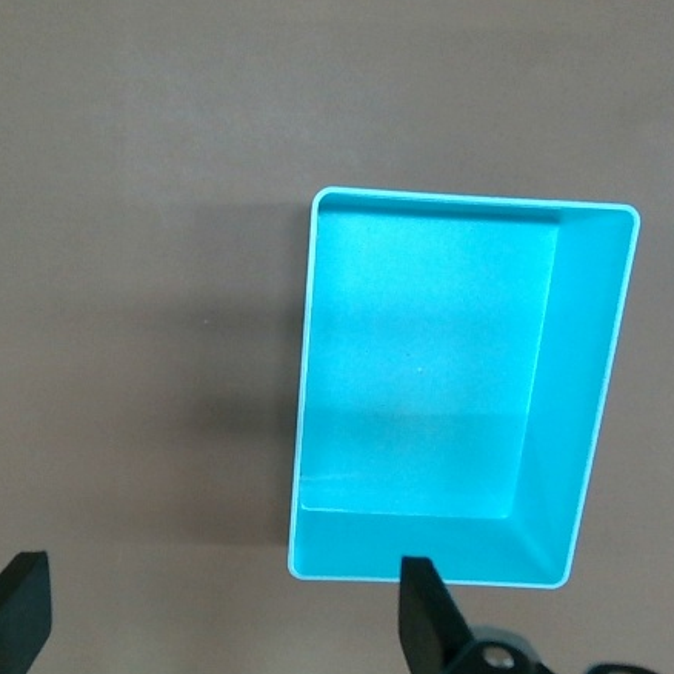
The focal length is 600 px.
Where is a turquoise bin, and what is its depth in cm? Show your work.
Position in the image: (462, 314)
Edge pixels: (300, 380), (604, 401)
Size in the image = √((604 − 300)² + (401 − 380)²) = 305 px
Physical size ≈ 25.4 cm
Depth = focal length × physical size ÷ size in the image = 600 × 25.4 ÷ 305 = 50.0 cm
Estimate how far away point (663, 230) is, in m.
0.530
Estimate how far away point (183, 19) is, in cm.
48.7
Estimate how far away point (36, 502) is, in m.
0.590
